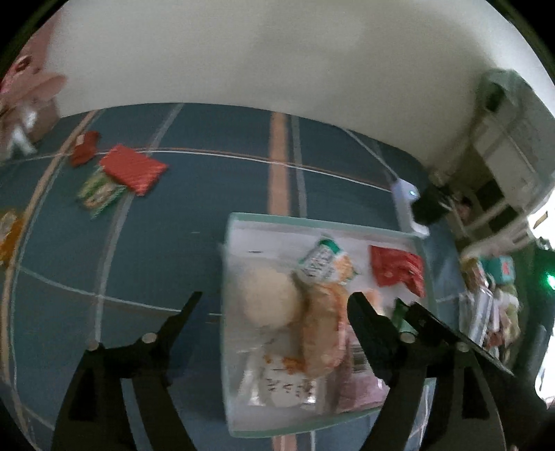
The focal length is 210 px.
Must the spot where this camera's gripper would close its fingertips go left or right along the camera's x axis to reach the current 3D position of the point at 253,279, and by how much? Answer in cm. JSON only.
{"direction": "left", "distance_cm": 2.0}

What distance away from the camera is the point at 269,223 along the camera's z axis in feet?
0.794

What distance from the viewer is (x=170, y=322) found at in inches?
3.09

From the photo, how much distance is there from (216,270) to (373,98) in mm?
446

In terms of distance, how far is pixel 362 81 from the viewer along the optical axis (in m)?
0.315

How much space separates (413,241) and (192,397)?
37.3 centimetres

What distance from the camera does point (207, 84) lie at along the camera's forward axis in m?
0.318

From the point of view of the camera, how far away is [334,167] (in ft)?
1.141

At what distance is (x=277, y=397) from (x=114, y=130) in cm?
48.0

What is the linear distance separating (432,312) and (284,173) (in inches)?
12.28

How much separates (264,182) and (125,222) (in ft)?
0.647

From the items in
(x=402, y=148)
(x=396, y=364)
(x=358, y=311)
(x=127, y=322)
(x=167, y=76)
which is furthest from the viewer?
(x=402, y=148)

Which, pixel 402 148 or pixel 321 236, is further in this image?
pixel 402 148

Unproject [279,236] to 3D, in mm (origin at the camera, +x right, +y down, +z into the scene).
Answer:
(3, -1, 254)

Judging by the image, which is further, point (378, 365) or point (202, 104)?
point (202, 104)

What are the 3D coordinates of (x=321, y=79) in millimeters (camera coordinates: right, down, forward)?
(87, -305, 322)

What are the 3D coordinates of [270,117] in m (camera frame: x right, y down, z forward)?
(-0.012, -0.238, 0.372)

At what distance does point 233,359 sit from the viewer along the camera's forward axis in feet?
0.597

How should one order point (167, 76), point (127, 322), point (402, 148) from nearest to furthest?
point (127, 322) → point (167, 76) → point (402, 148)

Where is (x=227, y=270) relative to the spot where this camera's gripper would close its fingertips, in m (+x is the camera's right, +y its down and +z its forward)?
(-0.047, -0.003, 0.066)

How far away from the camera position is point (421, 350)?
0.200 ft

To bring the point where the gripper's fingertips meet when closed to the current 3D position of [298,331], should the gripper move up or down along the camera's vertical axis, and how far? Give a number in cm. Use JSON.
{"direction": "down", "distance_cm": 6.1}

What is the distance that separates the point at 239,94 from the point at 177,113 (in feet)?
0.417

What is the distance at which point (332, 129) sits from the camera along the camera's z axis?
15.99 inches

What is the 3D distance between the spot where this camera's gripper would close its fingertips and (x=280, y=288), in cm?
5.4

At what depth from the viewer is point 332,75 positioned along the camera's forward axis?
311 mm

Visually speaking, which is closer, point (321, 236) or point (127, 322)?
point (127, 322)
